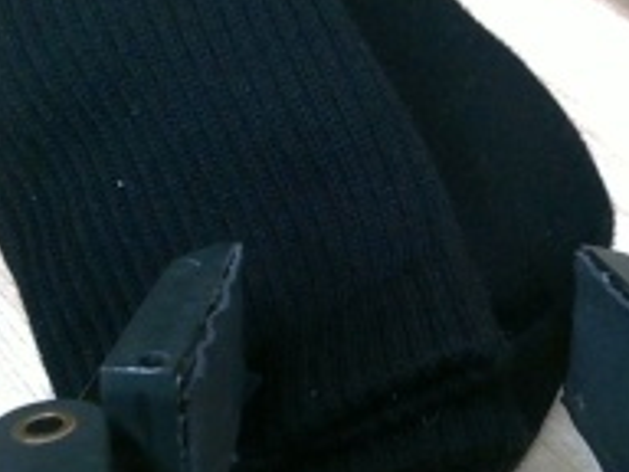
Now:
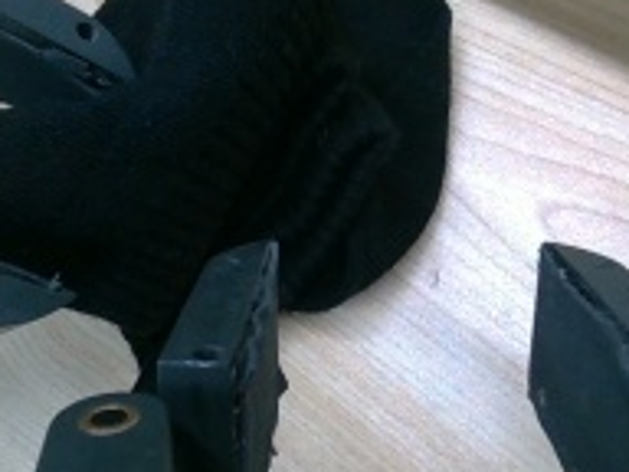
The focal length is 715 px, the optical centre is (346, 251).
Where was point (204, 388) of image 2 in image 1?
on the gripper
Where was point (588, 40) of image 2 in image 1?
out of view
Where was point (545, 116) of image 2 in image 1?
out of view
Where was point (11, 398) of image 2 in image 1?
out of view
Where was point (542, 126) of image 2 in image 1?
out of view
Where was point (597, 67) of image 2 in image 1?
out of view
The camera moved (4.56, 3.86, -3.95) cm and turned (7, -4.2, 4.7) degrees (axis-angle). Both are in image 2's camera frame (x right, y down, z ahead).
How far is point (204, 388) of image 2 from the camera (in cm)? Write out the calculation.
Match in image 1: it moves with the camera, so can't triangulate
Estimated depth ≈ 6.2 cm
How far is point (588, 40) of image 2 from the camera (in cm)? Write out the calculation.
Match in image 1: out of view, so can't triangulate
Estimated depth ≈ 15.8 cm
